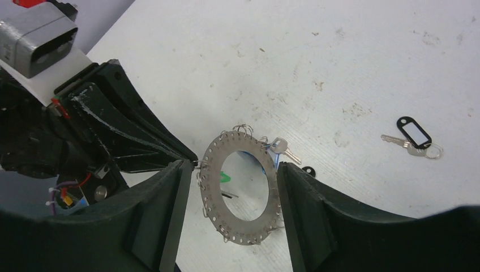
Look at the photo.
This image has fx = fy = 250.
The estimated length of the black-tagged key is 0.048 m.
